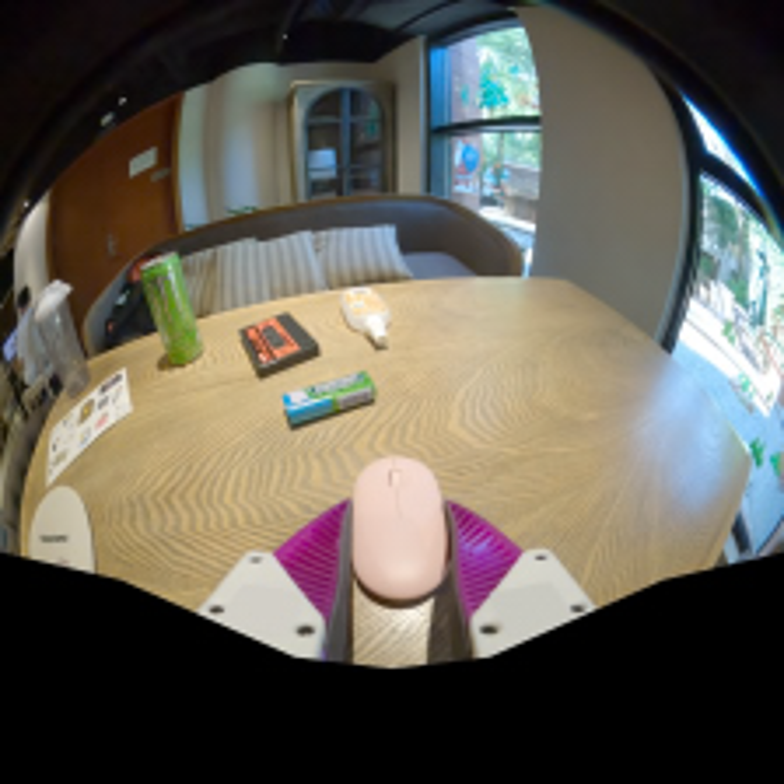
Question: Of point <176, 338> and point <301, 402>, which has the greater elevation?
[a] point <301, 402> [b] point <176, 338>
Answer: [b]

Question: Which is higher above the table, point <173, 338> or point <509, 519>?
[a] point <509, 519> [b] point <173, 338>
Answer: [b]

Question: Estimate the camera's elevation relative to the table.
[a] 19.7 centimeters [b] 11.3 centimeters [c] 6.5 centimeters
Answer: [a]

